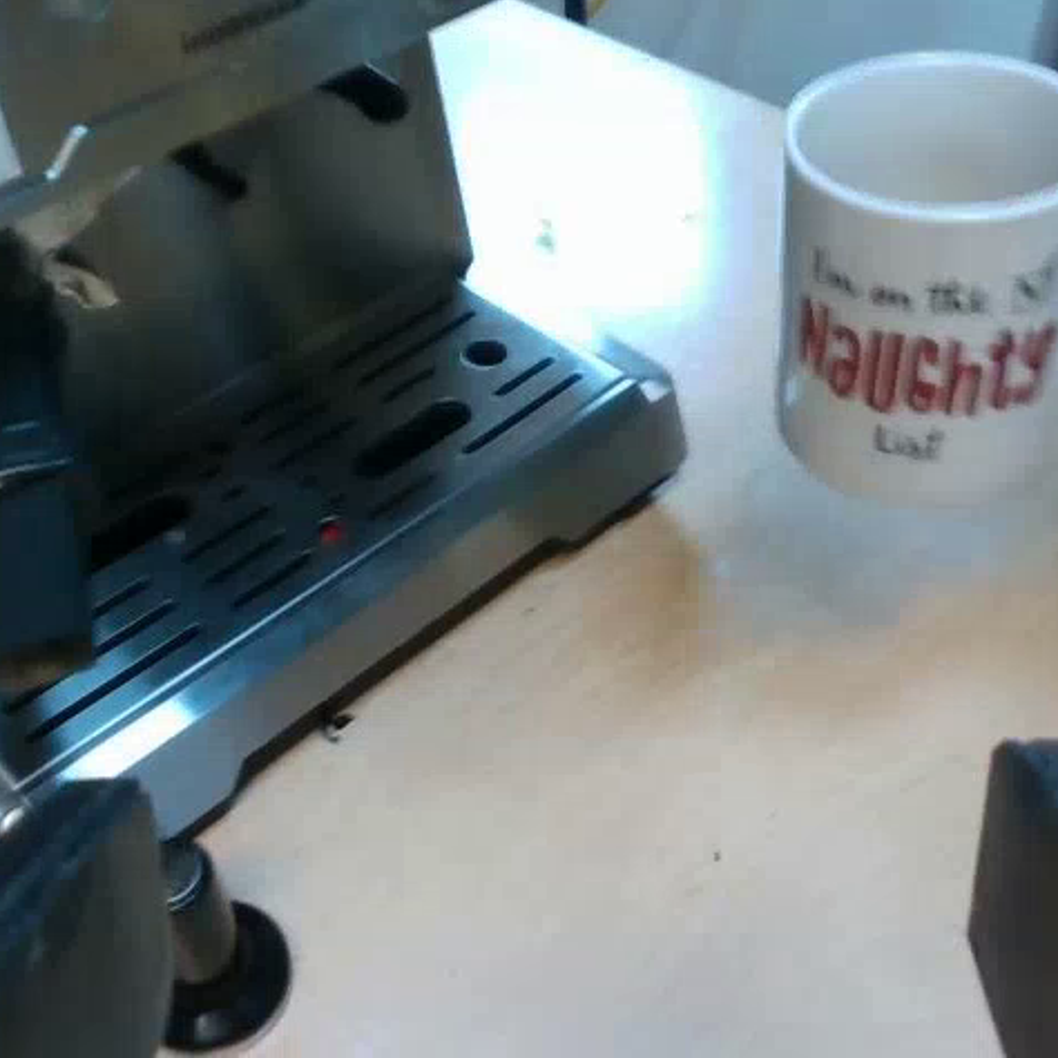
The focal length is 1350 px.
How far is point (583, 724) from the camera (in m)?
0.496
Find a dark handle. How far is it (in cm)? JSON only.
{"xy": [21, 489], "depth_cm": 30.4}
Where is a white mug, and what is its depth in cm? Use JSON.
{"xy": [945, 277], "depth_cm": 33.5}
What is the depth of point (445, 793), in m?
0.476
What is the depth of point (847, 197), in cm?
33.8
